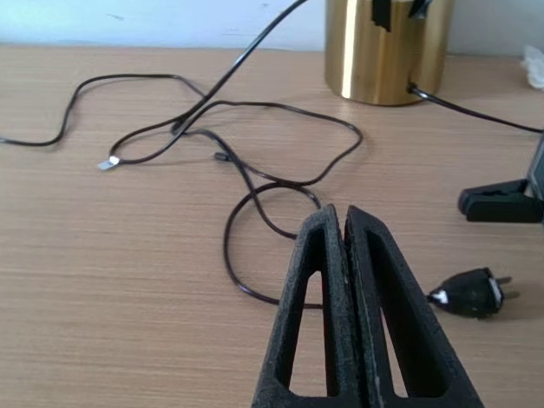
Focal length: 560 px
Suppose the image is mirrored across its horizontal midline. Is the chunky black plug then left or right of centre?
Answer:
Right
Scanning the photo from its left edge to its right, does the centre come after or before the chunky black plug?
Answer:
Before
